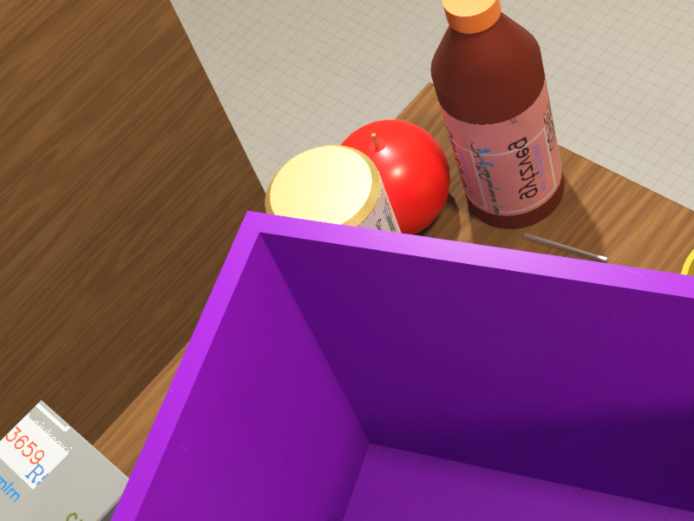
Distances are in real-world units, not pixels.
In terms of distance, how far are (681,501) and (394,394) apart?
0.160 m

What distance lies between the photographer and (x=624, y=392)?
0.599 meters

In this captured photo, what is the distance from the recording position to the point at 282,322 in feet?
2.036

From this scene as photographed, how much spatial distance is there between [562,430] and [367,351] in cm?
10.6

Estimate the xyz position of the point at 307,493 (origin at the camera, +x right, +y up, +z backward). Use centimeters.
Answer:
(-2.1, -12.2, -68.1)

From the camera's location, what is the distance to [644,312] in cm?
53.3

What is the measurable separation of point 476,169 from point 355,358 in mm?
170

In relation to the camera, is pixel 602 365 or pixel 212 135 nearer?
pixel 602 365

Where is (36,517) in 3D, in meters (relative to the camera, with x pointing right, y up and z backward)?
(-0.129, -0.107, -0.543)

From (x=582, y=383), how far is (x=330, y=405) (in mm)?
148

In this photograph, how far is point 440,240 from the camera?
557 millimetres

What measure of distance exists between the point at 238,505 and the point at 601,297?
0.645 ft

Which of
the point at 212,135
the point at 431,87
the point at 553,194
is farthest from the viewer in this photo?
the point at 212,135

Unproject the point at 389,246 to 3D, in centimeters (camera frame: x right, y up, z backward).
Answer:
(1.9, 0.6, -56.2)

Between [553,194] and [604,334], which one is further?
[553,194]

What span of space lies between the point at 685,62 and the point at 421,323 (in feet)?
4.657

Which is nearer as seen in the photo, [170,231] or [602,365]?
[602,365]

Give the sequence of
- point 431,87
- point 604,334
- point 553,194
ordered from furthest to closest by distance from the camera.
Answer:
1. point 431,87
2. point 553,194
3. point 604,334

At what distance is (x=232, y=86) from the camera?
2.112 m

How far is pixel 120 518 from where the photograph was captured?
520 mm

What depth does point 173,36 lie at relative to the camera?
1.178m

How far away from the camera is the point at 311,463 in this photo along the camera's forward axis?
26.77 inches

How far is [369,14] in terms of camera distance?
2.126 meters
